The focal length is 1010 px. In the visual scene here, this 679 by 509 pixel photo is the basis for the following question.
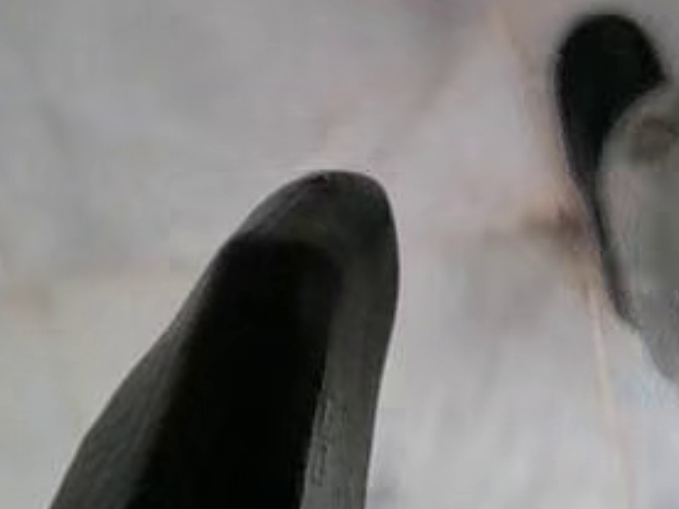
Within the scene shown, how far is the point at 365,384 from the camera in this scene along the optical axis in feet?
0.29

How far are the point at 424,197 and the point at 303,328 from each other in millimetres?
592

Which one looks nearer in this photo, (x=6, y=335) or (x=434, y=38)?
(x=434, y=38)

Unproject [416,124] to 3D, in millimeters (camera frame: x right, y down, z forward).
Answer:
(50, -85, 653)

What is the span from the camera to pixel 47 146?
721 millimetres

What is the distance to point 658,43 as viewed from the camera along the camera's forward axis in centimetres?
60.7

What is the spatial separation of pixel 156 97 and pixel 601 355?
34.3 centimetres

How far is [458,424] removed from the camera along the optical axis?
26.75 inches

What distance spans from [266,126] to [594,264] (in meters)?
0.23

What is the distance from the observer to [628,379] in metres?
0.64

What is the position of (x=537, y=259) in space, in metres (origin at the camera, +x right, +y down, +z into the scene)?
(0.128, 0.004, 0.646)

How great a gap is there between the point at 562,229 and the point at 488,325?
80 mm

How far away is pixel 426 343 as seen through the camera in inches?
26.57

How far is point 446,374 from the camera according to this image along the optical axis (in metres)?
0.68

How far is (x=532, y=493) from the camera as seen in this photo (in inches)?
26.59

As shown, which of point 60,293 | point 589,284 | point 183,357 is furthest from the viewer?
point 60,293

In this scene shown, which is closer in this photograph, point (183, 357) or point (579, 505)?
point (183, 357)

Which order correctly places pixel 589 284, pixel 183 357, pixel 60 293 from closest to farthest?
1. pixel 183 357
2. pixel 589 284
3. pixel 60 293

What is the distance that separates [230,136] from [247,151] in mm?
15

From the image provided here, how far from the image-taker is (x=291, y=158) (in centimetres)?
67.8

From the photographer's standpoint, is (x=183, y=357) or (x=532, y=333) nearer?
(x=183, y=357)

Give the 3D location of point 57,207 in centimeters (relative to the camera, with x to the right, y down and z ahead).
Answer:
(-19.1, -3.4, 72.6)

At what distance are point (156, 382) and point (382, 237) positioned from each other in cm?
3.4
